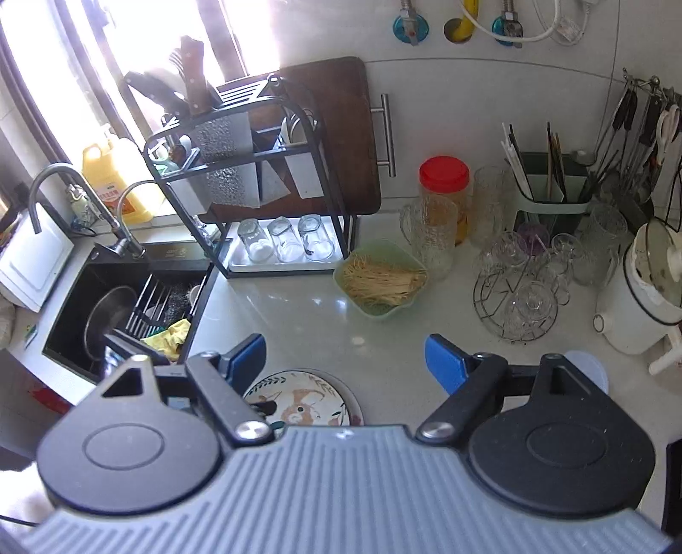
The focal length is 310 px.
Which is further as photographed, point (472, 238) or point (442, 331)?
point (472, 238)

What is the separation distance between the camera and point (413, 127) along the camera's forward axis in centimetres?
51.7

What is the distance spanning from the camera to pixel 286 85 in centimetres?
39.8

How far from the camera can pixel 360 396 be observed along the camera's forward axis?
0.469 metres

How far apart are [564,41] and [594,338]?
1.732 feet

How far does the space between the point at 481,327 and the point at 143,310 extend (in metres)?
0.836

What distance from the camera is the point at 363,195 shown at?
1.896 feet

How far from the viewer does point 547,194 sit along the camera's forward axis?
0.480 metres

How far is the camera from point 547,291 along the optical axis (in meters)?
0.368

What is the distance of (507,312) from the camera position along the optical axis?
43.3 centimetres

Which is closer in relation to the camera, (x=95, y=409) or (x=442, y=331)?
(x=95, y=409)

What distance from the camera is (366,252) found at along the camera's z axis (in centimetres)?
57.9

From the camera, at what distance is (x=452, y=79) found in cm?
43.6

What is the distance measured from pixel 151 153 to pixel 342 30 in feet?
1.222

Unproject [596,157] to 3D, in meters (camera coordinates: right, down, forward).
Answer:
(0.494, -0.204, 0.433)

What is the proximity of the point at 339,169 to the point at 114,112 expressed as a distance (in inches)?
28.71

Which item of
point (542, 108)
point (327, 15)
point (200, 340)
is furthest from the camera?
point (200, 340)

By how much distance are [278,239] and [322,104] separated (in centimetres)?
29.8

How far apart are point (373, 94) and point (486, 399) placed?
52.4 centimetres

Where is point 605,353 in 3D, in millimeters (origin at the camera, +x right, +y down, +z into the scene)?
(478, 168, 402)

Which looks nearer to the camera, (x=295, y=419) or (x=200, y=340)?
(x=295, y=419)

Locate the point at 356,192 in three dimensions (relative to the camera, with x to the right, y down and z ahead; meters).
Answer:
(0.025, -0.130, 0.573)

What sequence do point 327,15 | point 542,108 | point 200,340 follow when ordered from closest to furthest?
1. point 327,15
2. point 542,108
3. point 200,340
